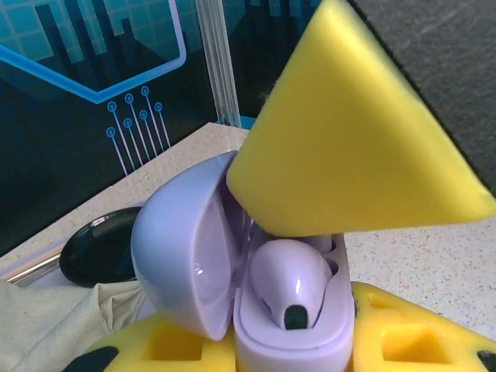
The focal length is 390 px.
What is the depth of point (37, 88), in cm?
54.1
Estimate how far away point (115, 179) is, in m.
0.681
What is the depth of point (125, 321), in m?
0.408
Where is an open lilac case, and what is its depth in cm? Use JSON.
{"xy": [186, 250], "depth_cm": 5.7}
